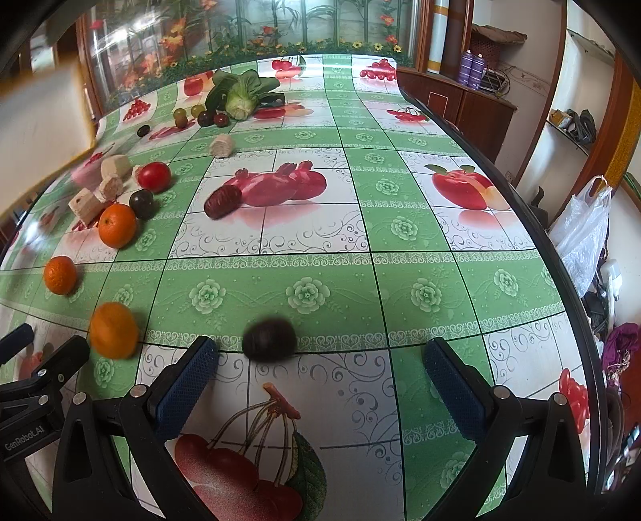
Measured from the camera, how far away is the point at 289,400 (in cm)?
9.7

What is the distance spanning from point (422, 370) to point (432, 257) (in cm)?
7.4

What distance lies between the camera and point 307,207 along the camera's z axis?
17.3 centimetres

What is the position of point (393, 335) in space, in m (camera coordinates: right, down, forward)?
(0.037, 0.034, 0.116)

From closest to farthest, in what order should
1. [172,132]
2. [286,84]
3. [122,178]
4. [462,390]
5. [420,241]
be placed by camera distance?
[462,390] < [420,241] < [122,178] < [172,132] < [286,84]

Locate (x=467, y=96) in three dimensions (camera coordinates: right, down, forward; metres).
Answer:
(0.744, -0.851, 0.836)

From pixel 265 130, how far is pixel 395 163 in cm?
16.2

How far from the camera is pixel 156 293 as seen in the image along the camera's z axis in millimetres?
129

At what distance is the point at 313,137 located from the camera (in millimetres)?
246

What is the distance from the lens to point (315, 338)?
0.12 m

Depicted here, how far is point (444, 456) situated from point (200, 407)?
11.5cm

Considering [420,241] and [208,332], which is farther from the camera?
[420,241]

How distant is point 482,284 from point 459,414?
95 millimetres

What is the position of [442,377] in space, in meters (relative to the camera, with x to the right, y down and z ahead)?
(0.051, 0.045, 0.085)

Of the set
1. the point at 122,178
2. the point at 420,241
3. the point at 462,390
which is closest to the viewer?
the point at 462,390

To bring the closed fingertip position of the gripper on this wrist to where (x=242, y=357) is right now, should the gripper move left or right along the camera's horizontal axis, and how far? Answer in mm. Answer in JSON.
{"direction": "left", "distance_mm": 38}

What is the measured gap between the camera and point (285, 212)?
169 mm

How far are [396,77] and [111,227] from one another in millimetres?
547

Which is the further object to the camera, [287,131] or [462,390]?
[287,131]

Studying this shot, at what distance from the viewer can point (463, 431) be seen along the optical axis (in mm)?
60

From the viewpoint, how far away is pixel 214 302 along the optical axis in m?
0.13

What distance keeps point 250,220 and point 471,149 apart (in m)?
0.28

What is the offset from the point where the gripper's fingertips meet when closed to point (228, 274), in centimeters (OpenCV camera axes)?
(-5.4, -3.3, 0.9)

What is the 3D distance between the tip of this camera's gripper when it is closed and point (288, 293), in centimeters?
2.9

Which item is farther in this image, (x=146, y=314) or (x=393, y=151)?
(x=393, y=151)

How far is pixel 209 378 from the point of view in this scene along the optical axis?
0.10m

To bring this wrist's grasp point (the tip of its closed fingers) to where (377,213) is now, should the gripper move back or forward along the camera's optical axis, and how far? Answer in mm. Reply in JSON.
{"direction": "forward", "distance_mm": 40}
